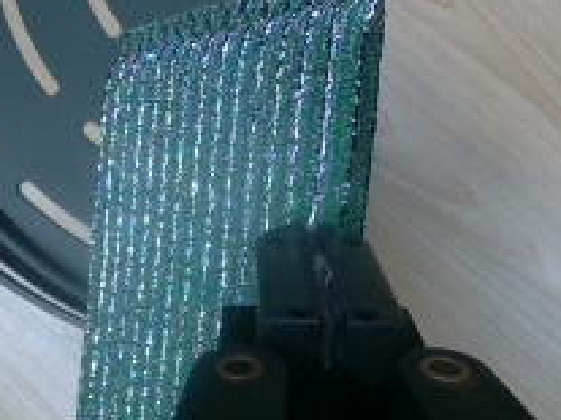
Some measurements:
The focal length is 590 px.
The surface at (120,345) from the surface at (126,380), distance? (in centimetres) 1.0 cm
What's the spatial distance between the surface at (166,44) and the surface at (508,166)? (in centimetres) 17.0 cm
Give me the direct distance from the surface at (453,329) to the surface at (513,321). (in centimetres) 2.6 cm
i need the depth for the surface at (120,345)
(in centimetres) 16.8 cm
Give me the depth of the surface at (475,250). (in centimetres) 26.4 cm
